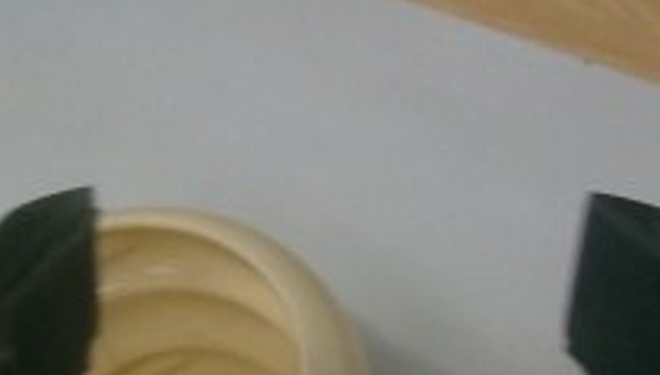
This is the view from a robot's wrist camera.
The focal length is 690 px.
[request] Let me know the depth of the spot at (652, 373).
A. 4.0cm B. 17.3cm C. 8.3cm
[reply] C.
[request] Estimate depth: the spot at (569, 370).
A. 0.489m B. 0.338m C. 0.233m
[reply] C.
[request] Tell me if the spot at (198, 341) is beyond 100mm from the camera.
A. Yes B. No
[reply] A.
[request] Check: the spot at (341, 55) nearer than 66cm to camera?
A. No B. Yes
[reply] B.
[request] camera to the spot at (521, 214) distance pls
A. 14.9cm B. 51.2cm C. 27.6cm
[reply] C.
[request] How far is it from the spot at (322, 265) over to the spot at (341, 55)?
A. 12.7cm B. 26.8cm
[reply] A.
